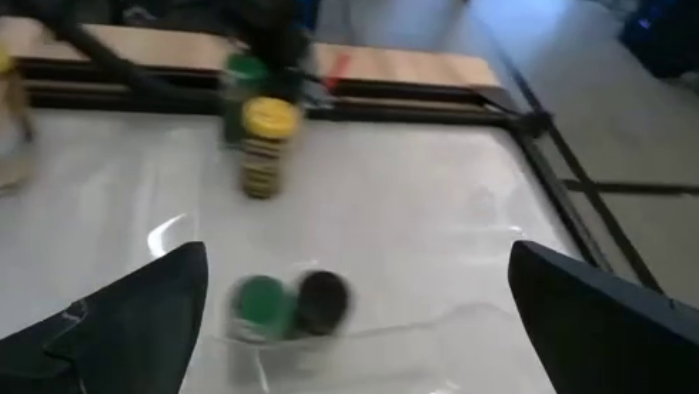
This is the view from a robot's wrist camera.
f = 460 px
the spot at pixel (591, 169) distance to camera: 85.9 in.
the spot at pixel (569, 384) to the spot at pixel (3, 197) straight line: 20.5 in.
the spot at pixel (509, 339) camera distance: 18.8 in.
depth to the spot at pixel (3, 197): 17.3 in.
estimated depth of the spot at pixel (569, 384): 3.6 in.
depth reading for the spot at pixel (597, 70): 112.4 in.
